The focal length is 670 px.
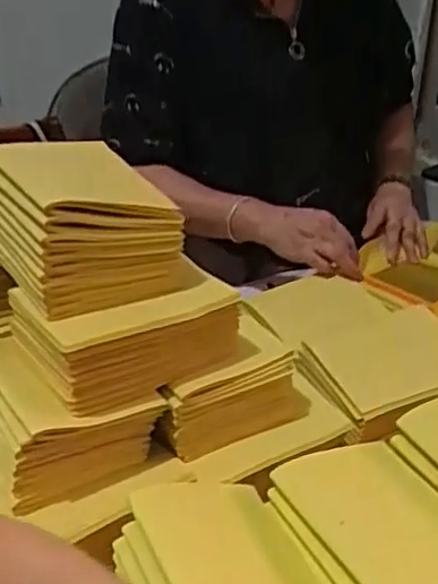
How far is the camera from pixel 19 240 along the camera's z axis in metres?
0.529

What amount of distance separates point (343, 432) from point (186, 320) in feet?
0.658

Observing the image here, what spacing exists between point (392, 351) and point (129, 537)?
36.0 cm

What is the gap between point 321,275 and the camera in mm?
862

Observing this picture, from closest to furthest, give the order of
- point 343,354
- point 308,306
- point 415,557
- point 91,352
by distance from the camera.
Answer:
point 415,557, point 91,352, point 343,354, point 308,306

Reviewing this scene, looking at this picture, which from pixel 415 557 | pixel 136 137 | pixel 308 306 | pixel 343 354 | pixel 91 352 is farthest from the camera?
pixel 136 137

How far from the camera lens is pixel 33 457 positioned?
499mm

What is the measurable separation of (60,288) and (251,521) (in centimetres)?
23.0

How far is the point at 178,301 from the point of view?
0.550 m

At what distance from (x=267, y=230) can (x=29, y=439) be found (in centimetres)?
49.5

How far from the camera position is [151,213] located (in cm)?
53.3

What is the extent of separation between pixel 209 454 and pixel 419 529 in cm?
19.7

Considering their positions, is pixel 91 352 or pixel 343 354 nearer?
pixel 91 352

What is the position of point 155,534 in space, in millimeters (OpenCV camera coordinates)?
(-47, 178, 481)

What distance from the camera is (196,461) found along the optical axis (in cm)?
58.5

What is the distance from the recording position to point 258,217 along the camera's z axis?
35.84 inches

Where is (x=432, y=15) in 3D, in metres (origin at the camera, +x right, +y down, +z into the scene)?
(0.453, -0.584, 1.439)

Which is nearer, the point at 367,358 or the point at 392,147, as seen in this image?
the point at 367,358

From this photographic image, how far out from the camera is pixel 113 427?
0.529 m

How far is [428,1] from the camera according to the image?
1.419 m

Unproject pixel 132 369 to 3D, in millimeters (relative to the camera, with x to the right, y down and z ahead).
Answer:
(-68, 62, 529)

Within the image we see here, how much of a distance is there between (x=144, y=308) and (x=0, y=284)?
16.6cm

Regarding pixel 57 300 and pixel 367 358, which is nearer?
pixel 57 300
